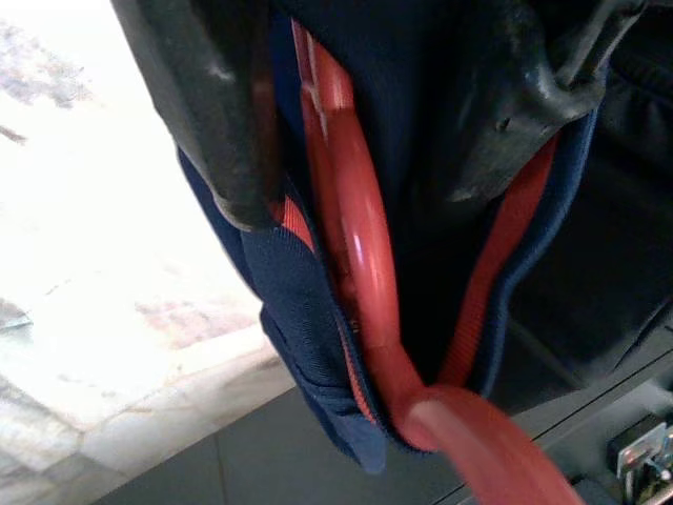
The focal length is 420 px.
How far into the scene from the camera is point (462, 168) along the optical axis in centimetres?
6.7

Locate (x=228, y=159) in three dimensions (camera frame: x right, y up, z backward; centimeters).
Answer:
(-1.7, 1.5, -6.3)

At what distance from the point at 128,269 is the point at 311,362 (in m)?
0.830

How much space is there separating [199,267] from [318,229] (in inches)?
33.52

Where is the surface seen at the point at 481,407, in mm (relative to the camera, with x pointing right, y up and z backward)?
(21, -22, -62)

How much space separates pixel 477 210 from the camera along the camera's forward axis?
0.076 meters

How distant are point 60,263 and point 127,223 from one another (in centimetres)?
14.6

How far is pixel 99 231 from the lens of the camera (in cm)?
77.7

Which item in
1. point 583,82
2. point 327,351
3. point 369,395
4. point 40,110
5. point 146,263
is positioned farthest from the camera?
point 146,263

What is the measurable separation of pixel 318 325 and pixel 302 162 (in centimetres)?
3.9

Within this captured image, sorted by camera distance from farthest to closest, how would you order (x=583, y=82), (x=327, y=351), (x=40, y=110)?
(x=40, y=110) > (x=327, y=351) > (x=583, y=82)

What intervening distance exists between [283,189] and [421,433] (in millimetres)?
49

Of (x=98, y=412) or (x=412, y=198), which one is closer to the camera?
(x=412, y=198)

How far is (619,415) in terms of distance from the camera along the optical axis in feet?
1.850

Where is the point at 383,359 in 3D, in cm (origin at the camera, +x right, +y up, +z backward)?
(0.8, -1.8, -7.5)

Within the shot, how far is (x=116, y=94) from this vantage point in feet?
2.220

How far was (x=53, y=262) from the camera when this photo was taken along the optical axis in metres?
0.776

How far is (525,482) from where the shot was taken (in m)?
0.052

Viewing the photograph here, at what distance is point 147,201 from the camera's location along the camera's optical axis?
780mm

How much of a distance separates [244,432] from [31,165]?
1.975 ft

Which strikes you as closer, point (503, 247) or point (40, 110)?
point (503, 247)

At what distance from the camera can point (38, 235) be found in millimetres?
745

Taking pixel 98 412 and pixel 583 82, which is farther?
pixel 98 412
